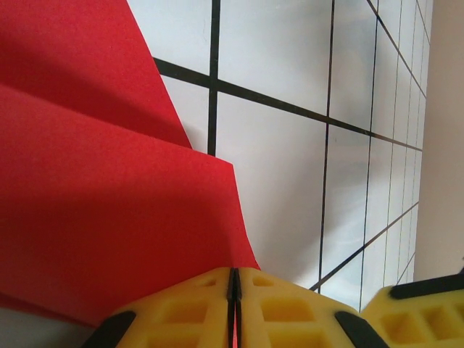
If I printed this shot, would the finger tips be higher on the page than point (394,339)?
Yes.
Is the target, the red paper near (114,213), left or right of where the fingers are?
The red paper near (114,213)? left.
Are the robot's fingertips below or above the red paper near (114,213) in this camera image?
In the camera image, the robot's fingertips are below the red paper near (114,213).
